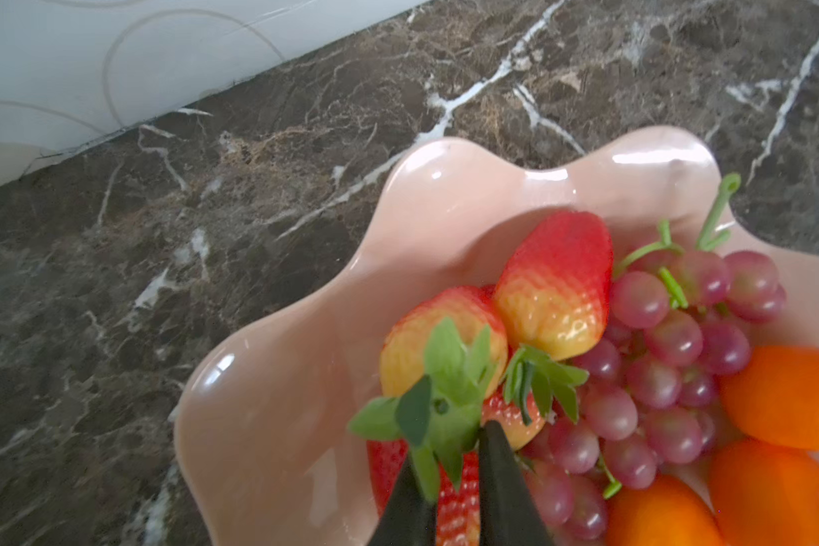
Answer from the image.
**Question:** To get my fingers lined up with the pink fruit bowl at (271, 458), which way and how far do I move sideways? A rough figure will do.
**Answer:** About 0.06 meters to the left, I think.

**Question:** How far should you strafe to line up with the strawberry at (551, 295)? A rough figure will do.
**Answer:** It comes to 0.03 meters to the right.

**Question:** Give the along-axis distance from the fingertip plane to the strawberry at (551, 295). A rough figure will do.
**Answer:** Approximately 0.03 meters.

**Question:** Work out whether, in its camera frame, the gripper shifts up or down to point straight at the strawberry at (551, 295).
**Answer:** Camera frame says up.

